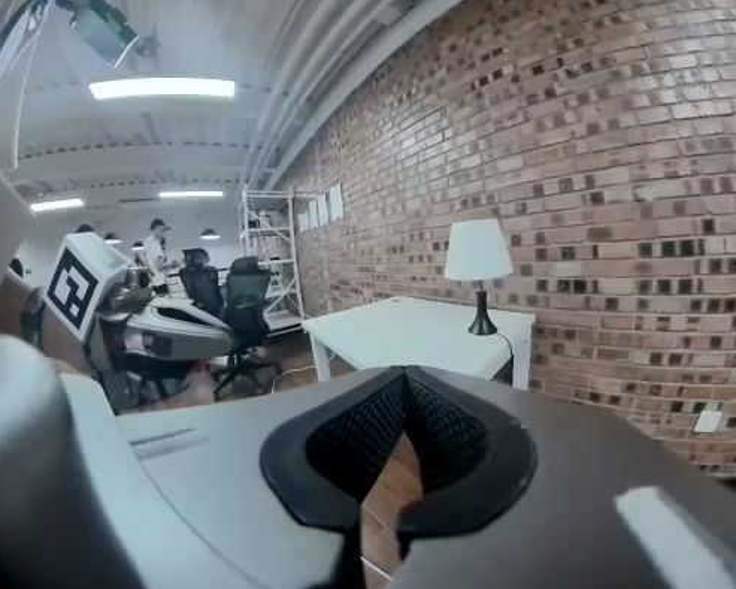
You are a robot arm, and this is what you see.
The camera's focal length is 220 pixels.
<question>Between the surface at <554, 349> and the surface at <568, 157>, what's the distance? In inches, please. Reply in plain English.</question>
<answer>Measured point to point, the surface at <554, 349> and the surface at <568, 157> are 28.5 inches apart.</answer>
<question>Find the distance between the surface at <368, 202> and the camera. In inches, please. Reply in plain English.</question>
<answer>Seen from the camera, the surface at <368, 202> lies at a depth of 59.2 inches.</answer>
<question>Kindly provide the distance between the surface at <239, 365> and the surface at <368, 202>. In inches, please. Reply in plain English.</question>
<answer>A straight line from the surface at <239, 365> to the surface at <368, 202> would be 71.9 inches long.</answer>
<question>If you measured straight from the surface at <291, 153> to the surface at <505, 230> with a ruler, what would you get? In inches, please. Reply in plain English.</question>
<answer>As the crow flies, the surface at <291, 153> to the surface at <505, 230> is 122.6 inches.</answer>
